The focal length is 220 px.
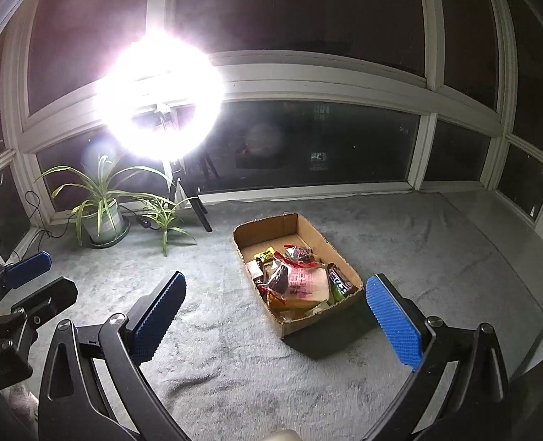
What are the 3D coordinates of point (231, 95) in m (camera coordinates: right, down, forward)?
(-0.105, -0.322, 0.494)

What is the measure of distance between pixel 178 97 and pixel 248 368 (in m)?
0.602

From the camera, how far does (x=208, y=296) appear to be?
0.403 meters

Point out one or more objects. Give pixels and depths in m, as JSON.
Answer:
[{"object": "open cardboard box", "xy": [303, 224], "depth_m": 0.511}, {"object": "pink bag", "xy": [306, 283], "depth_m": 0.373}, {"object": "yellow packet", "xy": [264, 254], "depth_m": 0.474}, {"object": "dark chocolate bar", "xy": [340, 279], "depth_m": 0.383}]

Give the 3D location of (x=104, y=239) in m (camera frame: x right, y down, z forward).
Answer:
(-0.476, 0.059, 0.490)

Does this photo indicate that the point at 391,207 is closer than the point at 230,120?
No

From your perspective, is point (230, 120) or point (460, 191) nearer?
point (230, 120)

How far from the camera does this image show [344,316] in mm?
360

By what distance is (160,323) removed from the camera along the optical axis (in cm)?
7.9

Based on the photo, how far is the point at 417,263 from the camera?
450 millimetres

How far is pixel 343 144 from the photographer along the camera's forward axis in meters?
0.663

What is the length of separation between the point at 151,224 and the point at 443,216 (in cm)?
97.8

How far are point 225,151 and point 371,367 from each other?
25.47 inches

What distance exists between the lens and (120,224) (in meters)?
0.531

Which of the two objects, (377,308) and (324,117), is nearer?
(377,308)

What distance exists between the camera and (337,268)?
41.3 cm

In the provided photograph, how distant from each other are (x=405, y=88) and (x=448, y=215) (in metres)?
0.474

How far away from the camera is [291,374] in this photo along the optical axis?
0.275 m
